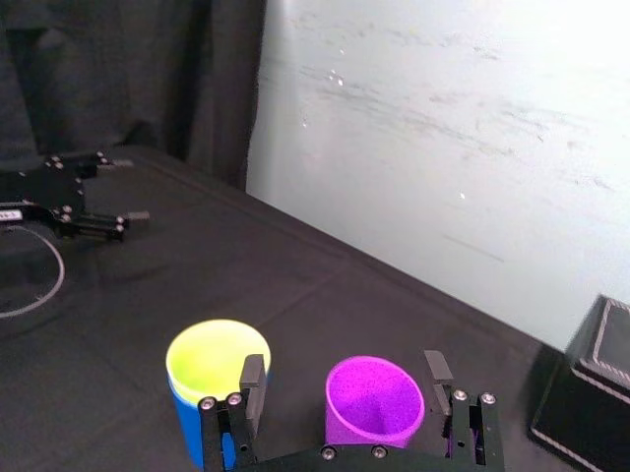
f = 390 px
How much distance separates the camera from the purple cup at (374, 398)? Answer in mm. Answer in a sentence. -> The camera sees the purple cup at (374, 398) at a depth of 288 mm.
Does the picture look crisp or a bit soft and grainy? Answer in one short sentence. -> The picture looks a bit soft and grainy.
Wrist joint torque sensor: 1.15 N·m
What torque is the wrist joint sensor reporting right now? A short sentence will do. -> The wrist joint sensor is reporting a torque of 1.15 N·m.
distance the purple cup at (374, 398) and the point at (362, 265)
Answer in mm. Answer in a sentence. -> From the purple cup at (374, 398) to the point at (362, 265) it is 263 mm.
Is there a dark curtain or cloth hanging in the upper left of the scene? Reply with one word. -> Yes
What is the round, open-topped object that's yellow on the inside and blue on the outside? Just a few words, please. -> A cup
